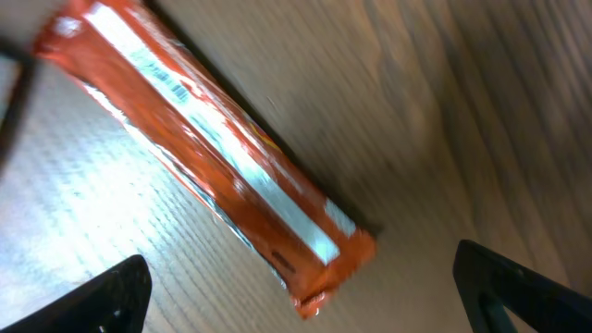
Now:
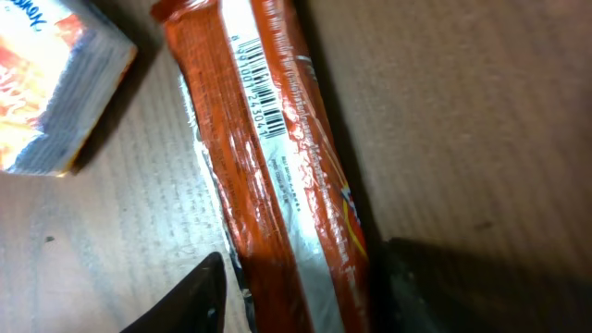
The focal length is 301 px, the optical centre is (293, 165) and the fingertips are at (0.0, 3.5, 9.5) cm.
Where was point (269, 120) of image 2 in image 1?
[178, 94]
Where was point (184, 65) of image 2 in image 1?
[90, 75]
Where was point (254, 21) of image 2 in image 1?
[132, 30]
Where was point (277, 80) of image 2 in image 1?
[168, 65]
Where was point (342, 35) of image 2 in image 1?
[202, 28]
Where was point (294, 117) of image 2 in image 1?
[192, 83]
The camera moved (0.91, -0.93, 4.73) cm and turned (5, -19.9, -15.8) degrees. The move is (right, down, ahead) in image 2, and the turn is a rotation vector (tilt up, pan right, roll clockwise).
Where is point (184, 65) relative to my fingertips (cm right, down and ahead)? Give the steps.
Same point in image 1: (90, 75)
Lens distortion: small
With the camera's turn undone = (90, 75) rotated by (-5, 19.9, 15.8) degrees = (242, 82)
Parallax in x = 242 − 184 = 58 px
Pixels from centre = 242 − 293 = -51 px
Depth = (focal length × move right − pixels from centre × move ahead) ÷ parallax = (301 × 0.91 − (-51) × 4.73) ÷ 58 = (273.91 − (-241.23)) ÷ 58 = 515.14 ÷ 58 = 8.9 cm
Right of the camera = (x − centre x) × depth ÷ focal length = (184 − 293) × 8.9 ÷ 301 = -3.2 cm
Down from the camera = (y − centre y) × depth ÷ focal length = (65 − 165) × 8.9 ÷ 301 = -3.0 cm
Offset = (right, down, depth) − fingertips = (-3.2, -3.0, 8.9) − (0.0, 3.5, 9.5) = (-3.2, -6.5, -0.6) cm
Between the fingers? no
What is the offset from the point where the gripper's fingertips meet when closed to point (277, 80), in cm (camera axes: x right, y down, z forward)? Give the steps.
Same point in image 1: (168, 65)
Lens distortion: small
With the camera's turn undone = (168, 65) rotated by (-5, 19.9, 15.8) degrees = (305, 85)
Parallax in x = 305 − 277 = 28 px
Pixels from centre = 305 − 293 = 12 px
Depth = (focal length × move right − pixels from centre × move ahead) ÷ parallax = (301 × 0.91 − 12 × 4.73) ÷ 28 = (273.91 − 56.76) ÷ 28 = 217.15 ÷ 28 = 7.8 cm
Right of the camera = (x − centre x) × depth ÷ focal length = (277 − 293) × 7.8 ÷ 301 = -0.4 cm
Down from the camera = (y − centre y) × depth ÷ focal length = (80 − 165) × 7.8 ÷ 301 = -2.2 cm
Offset = (right, down, depth) − fingertips = (-0.4, -2.2, 7.8) − (0.0, 3.5, 9.5) = (-0.4, -5.7, -1.7) cm
Between the fingers? no
